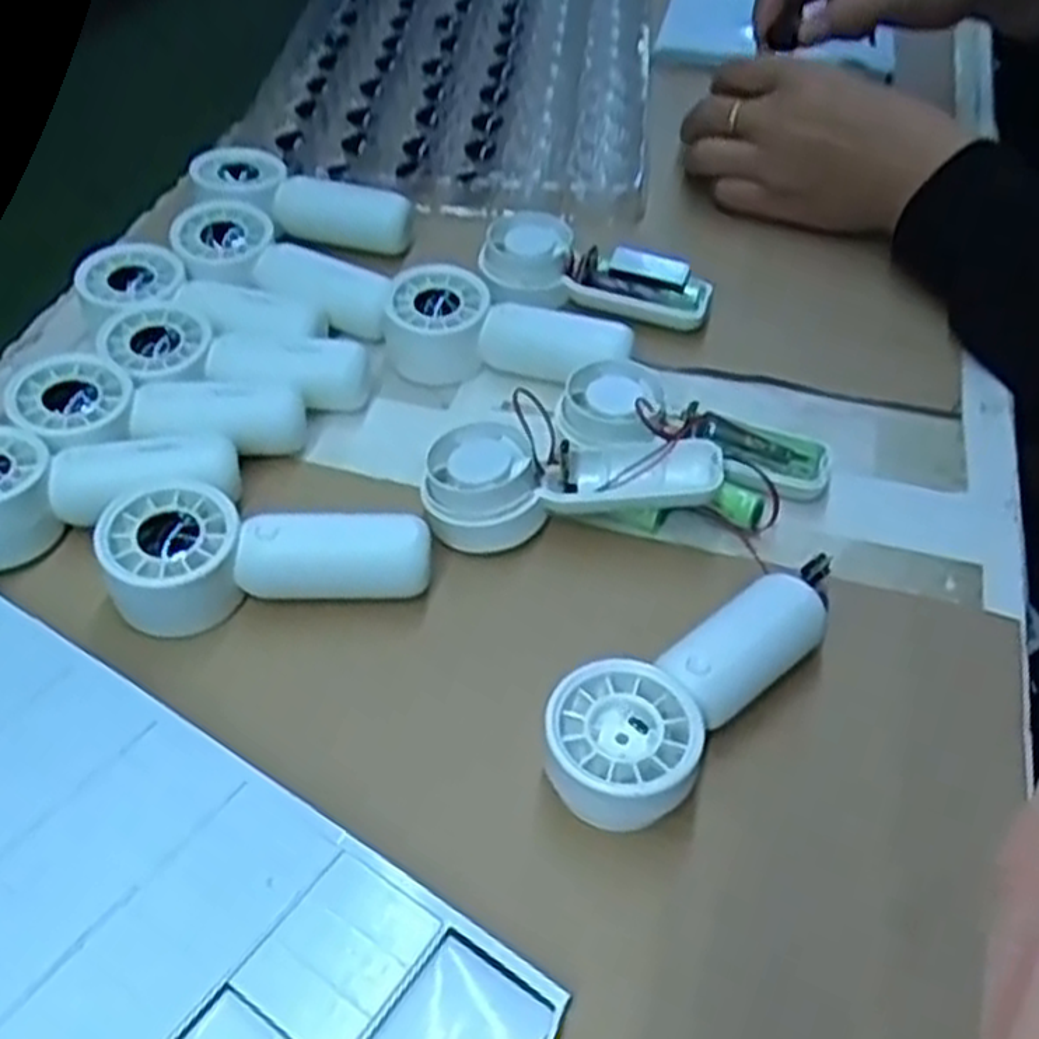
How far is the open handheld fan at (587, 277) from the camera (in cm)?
49.7
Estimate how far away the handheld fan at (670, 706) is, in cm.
33.9
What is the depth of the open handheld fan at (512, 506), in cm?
39.8
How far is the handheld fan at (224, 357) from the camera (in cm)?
44.9
